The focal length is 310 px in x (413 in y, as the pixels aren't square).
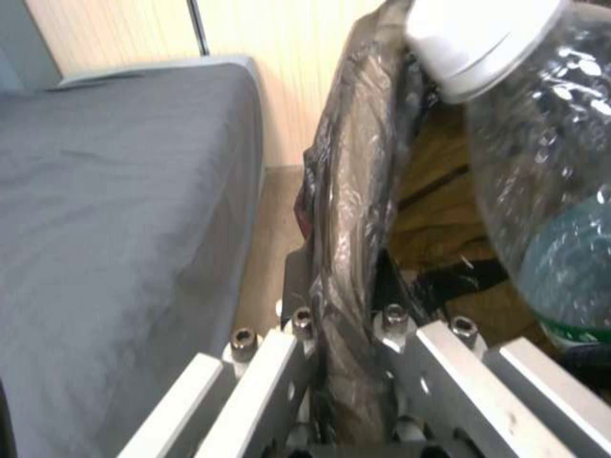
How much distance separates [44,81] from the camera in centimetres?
82.3

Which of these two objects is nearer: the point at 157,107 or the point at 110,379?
the point at 110,379

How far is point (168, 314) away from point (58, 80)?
831 mm

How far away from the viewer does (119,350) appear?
296mm

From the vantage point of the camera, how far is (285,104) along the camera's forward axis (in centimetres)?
86.3

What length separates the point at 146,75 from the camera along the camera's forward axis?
2.427 feet

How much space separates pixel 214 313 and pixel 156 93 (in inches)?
16.58

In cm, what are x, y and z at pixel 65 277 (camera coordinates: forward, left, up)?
(34.7, 27.0, -3.8)

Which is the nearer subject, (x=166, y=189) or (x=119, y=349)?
(x=119, y=349)

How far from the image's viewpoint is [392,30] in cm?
11.4

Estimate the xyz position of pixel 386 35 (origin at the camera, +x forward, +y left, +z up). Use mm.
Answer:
(113, -30, 54)

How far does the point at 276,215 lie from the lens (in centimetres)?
85.2

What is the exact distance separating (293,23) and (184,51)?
0.959ft

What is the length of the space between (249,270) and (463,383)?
0.701m

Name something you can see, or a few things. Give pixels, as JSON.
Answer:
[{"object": "bottle", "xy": [541, 158]}]

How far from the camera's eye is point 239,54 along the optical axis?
0.795 m

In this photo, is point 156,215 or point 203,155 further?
point 203,155

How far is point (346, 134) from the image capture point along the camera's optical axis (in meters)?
0.112
